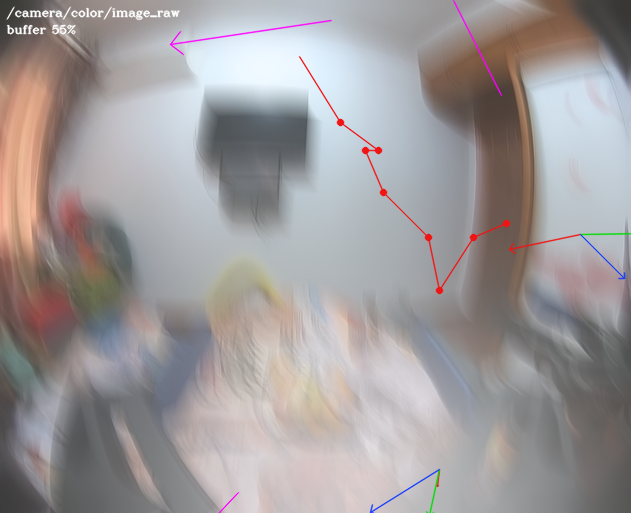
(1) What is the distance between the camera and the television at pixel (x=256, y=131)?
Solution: Approximately 4.6 feet.
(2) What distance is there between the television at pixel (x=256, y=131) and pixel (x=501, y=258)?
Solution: About 7.4 feet.
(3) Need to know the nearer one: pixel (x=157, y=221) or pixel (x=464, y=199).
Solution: Pixel (x=157, y=221) is closer.
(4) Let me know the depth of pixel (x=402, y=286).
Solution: 6.6 feet or so.
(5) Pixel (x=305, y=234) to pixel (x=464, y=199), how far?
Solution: Best guess: 5.3 feet.
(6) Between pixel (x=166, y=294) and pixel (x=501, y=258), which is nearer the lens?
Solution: Pixel (x=166, y=294) is closer to the camera.
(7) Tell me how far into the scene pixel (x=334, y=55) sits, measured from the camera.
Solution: I'd say 4.8 feet.
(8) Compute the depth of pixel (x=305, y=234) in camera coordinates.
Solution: Approximately 5.6 feet.
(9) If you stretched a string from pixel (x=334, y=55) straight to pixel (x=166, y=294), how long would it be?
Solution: Approximately 7.4 feet.
